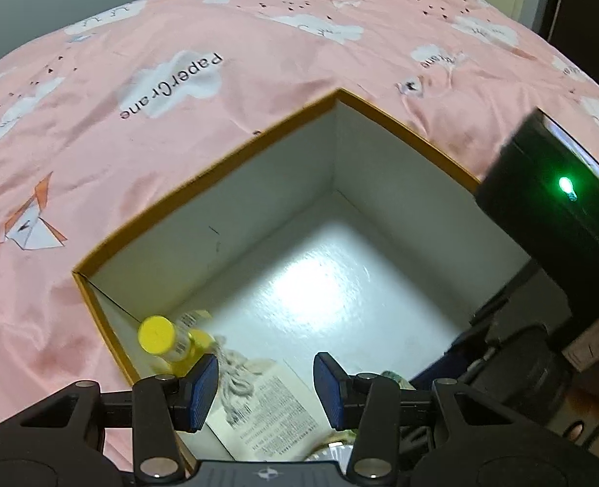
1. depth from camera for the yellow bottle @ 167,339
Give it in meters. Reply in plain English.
Relative to the camera, the yellow bottle @ 167,339 sits at a depth of 0.184 meters.
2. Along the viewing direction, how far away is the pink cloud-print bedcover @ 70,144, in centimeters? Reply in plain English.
The estimated depth of the pink cloud-print bedcover @ 70,144 from the camera is 40.3 centimeters.
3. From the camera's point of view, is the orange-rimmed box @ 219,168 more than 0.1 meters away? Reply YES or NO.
YES
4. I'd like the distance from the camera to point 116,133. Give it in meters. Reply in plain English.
The distance between the lens and point 116,133 is 0.413 meters.
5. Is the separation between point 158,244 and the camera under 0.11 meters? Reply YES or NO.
NO
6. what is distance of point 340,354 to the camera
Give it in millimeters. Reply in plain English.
Point 340,354 lies at roughly 251 millimeters from the camera.
